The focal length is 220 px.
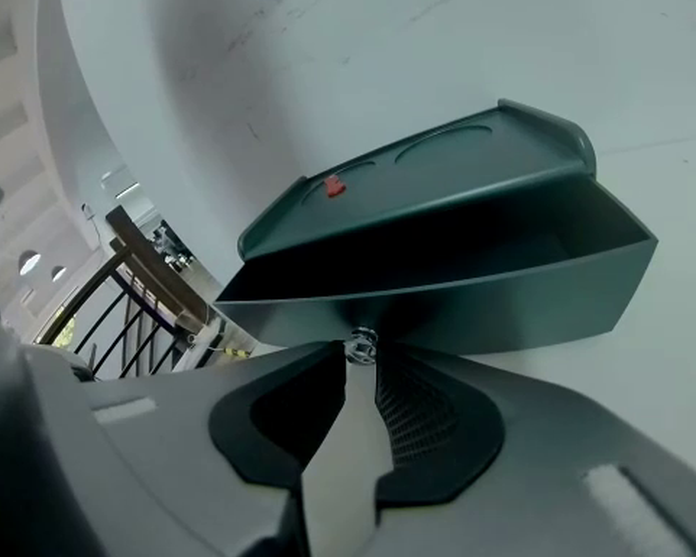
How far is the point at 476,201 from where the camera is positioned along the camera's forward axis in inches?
3.49

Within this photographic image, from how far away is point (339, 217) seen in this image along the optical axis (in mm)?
141

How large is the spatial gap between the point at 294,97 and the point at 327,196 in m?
0.138

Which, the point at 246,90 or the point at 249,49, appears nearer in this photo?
the point at 249,49

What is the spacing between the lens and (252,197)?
343 millimetres

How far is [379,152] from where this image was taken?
203mm

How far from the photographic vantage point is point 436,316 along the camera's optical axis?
0.336 feet

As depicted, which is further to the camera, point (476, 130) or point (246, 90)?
point (246, 90)

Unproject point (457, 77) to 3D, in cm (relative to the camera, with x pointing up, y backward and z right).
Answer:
(17.7, -13.0, 9.8)

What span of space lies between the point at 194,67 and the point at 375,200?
0.347 metres

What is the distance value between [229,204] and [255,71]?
251 millimetres

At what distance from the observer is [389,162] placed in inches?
6.67

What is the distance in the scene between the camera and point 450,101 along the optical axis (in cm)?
15.0

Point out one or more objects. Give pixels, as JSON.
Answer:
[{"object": "drawer knob", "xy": [363, 339]}]

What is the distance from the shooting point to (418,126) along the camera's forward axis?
0.179 m

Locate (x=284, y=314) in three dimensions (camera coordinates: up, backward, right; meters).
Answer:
(-0.022, -0.130, -0.038)

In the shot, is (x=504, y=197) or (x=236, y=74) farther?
(x=236, y=74)

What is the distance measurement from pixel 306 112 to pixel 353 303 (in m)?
0.229
